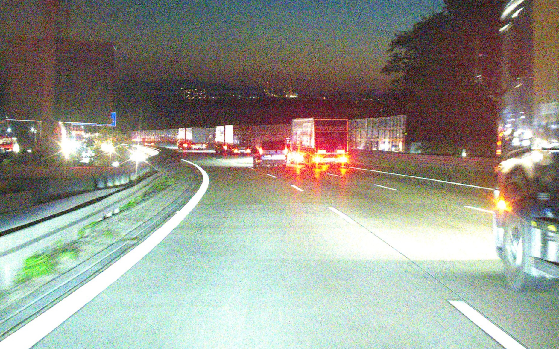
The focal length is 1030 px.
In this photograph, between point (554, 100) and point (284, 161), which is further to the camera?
point (284, 161)

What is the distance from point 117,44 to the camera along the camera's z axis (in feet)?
74.1

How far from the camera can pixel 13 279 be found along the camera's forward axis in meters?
11.4

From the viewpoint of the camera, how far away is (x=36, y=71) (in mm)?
22596

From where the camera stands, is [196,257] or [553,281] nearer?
[553,281]

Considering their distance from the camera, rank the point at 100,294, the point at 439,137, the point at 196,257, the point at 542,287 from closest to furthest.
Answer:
the point at 542,287 → the point at 100,294 → the point at 196,257 → the point at 439,137

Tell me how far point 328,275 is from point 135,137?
2393 cm

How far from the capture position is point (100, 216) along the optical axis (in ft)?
56.2

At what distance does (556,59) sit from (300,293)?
3719 millimetres

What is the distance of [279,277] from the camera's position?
41.4 feet

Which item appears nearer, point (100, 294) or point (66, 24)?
point (100, 294)

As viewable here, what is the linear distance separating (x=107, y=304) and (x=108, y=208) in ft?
27.2

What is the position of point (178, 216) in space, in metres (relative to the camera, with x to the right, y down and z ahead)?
(-2.42, 0.99, 24.62)

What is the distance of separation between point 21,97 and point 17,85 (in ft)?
0.85

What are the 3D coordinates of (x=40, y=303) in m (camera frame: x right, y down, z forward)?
(-2.46, 1.33, 10.58)

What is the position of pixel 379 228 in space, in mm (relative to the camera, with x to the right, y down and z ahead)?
(2020, 1087, 20697)

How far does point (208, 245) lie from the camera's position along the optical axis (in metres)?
17.2

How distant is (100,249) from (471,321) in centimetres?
838

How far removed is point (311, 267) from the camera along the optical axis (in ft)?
45.3

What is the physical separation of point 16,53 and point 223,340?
1552cm

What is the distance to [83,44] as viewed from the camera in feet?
73.9

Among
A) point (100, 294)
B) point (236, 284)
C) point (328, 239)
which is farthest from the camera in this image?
point (328, 239)

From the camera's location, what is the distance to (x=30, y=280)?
475 inches
